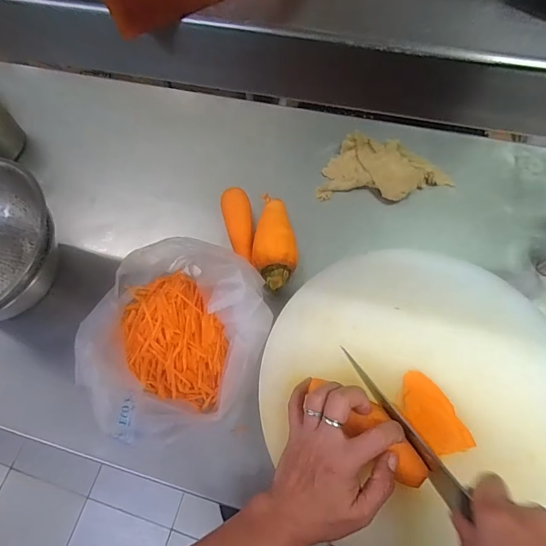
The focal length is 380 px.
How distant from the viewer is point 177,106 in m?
0.717

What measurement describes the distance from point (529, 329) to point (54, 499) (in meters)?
1.499

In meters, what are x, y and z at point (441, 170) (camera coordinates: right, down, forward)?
(0.300, -0.182, 0.689)

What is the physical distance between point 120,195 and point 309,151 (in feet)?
1.385

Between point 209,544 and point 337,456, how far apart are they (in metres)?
0.136

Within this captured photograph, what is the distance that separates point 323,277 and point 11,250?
493 mm

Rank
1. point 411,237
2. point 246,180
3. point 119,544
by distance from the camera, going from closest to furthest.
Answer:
1. point 411,237
2. point 246,180
3. point 119,544

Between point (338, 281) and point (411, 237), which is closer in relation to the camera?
point (338, 281)

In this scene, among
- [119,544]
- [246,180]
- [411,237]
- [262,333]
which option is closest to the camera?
[262,333]

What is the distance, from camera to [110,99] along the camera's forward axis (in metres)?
0.651

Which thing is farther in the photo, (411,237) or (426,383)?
(411,237)

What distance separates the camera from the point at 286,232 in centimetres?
58.3

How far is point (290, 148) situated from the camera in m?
0.855

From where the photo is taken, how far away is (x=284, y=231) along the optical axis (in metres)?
0.585

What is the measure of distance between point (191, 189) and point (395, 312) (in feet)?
1.588

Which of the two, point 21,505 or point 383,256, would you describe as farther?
point 21,505

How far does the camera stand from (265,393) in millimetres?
449

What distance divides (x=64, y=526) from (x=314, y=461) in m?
1.326

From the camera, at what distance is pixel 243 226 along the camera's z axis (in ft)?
2.057

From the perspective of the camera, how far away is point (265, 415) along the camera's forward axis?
0.436 metres

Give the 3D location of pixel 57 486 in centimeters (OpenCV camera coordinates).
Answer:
(-73.7, 73.0, 128.2)

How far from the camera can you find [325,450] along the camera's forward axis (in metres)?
0.352

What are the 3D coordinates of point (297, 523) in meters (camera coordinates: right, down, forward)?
(0.022, 0.225, 0.341)
